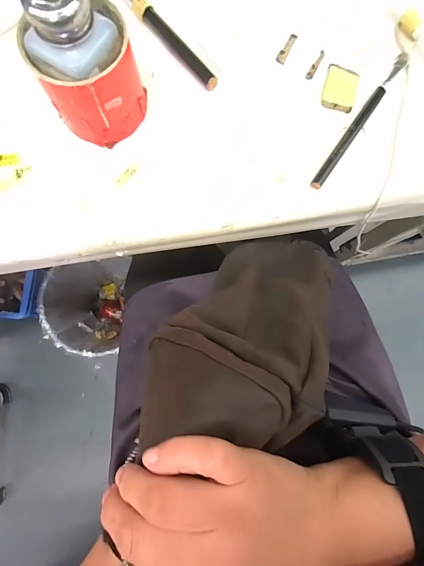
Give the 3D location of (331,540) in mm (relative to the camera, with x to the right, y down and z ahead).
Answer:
(65, 140, 161)

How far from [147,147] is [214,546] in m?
0.299

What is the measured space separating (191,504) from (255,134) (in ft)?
0.949

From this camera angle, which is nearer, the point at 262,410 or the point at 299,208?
the point at 262,410

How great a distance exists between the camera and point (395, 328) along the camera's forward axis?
1.493 m

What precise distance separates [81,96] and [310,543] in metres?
0.328

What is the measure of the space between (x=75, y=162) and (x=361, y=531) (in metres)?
0.348

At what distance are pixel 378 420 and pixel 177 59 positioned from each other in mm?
374

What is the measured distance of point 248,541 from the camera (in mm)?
144

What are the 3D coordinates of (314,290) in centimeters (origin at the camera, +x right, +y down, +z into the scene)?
(9.8, 0.8, 28.4)

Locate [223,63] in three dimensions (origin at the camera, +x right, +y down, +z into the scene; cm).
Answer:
(1.1, -20.8, 29.1)

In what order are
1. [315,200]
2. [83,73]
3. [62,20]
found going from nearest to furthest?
[62,20]
[83,73]
[315,200]

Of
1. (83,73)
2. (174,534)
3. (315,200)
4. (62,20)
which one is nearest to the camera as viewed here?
(174,534)

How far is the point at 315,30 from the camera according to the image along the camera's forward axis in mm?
286

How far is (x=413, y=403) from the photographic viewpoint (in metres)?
1.377

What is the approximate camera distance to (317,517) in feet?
0.533

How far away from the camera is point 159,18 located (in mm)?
297

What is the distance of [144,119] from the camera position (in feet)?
0.967

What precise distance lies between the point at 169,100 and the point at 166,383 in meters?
0.263

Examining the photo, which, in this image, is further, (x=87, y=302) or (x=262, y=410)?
(x=87, y=302)

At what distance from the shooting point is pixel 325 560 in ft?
0.521

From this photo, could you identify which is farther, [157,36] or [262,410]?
[157,36]

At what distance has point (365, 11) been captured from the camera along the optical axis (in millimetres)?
295
